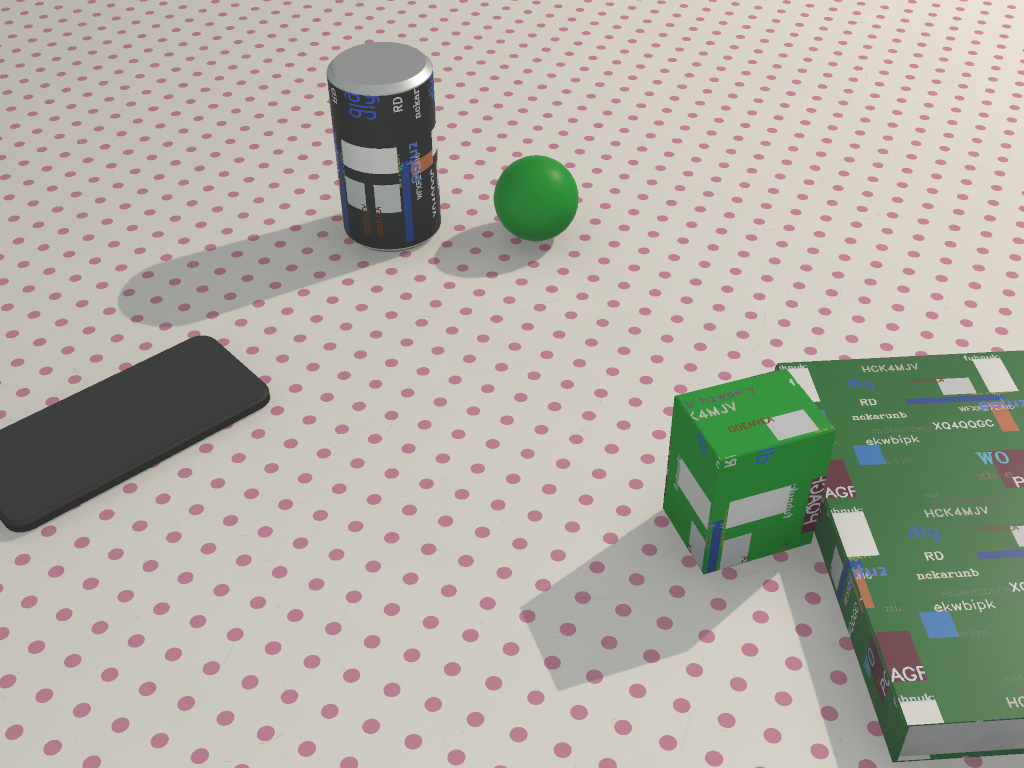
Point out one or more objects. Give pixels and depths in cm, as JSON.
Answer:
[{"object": "can", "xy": [385, 145], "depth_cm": 77.7}, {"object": "ball", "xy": [536, 198], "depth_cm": 80.3}]

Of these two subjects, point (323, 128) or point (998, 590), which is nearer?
point (998, 590)

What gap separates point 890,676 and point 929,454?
5.77 inches

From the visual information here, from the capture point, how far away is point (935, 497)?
24.54 inches

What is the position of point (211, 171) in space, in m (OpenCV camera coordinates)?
(-0.219, -0.155, 0.913)

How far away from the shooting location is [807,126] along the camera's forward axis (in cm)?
95.6

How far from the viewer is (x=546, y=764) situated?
0.54 meters

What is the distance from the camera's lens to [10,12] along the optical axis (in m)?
1.12

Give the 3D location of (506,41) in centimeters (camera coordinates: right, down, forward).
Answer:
(-0.5, -29.2, 106.8)

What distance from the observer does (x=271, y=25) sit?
109.5 cm

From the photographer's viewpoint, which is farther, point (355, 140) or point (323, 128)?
point (323, 128)

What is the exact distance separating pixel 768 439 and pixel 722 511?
0.04m

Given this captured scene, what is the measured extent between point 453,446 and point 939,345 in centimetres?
30.3

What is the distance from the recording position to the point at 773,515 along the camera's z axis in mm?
611

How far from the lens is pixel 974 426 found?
662mm

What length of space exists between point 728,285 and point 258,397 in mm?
306

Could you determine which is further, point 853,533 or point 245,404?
point 245,404

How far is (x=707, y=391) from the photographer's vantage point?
23.85 inches
